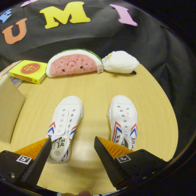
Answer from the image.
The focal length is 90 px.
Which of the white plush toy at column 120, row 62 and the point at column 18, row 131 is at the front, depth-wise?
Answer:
the point at column 18, row 131
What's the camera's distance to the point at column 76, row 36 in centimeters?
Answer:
~47.9 centimetres
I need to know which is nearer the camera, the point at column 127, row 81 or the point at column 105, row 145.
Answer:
the point at column 105, row 145
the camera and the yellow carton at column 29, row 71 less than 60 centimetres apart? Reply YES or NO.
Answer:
YES
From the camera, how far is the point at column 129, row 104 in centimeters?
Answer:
~24.9 centimetres
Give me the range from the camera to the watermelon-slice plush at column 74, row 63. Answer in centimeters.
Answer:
~37.4 centimetres
